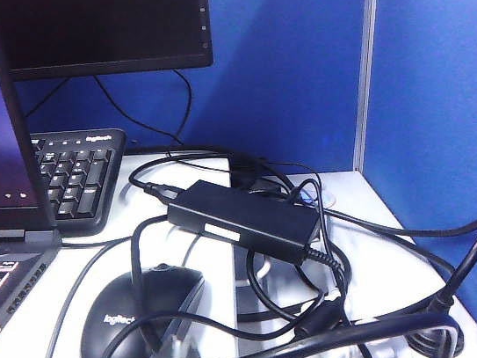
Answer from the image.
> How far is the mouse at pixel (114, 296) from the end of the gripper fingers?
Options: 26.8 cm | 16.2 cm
16.2 cm
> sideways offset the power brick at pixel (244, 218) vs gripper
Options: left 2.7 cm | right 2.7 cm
right 2.7 cm
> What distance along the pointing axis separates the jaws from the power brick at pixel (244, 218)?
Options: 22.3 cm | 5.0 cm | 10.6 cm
22.3 cm
